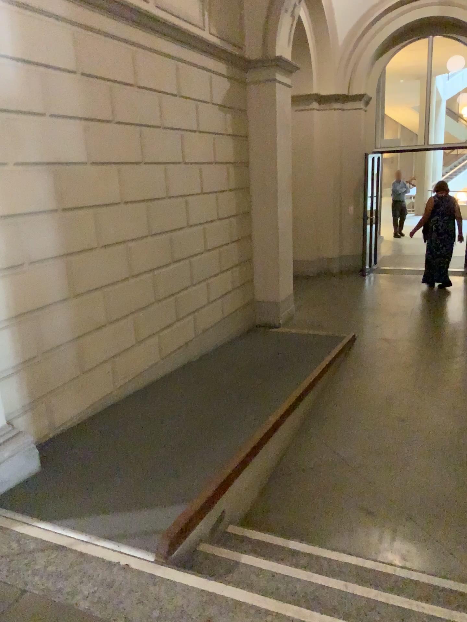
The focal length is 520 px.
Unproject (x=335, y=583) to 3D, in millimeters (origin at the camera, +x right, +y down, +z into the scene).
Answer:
(420, 1139, 2154)

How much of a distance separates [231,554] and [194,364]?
2613 mm

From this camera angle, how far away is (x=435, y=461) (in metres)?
3.44

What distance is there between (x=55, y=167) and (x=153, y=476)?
6.34ft

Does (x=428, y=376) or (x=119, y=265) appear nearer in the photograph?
(x=119, y=265)

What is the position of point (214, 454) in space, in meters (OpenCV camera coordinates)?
(-0.12, 0.86, 3.06)

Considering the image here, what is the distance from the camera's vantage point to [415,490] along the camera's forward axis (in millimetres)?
3158

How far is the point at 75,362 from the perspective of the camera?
349 cm

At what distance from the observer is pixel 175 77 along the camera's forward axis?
4453 mm

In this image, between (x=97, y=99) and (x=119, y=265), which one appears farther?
(x=119, y=265)

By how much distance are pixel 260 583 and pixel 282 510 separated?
0.92 meters

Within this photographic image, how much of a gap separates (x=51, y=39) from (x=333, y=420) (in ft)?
10.7

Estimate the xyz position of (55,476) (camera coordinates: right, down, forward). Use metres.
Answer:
(-0.97, 0.91, 2.81)

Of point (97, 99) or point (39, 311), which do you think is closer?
point (39, 311)

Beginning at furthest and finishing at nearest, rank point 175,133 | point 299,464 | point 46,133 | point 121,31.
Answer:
1. point 175,133
2. point 121,31
3. point 299,464
4. point 46,133

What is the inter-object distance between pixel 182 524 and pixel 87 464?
0.91 metres

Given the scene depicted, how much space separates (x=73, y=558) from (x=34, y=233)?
181 centimetres

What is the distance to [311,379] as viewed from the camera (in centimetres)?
429

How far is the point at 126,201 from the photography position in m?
3.90

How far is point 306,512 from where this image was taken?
118 inches

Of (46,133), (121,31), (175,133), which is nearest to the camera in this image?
(46,133)

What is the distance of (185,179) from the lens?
4.68m

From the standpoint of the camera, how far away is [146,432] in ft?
11.0
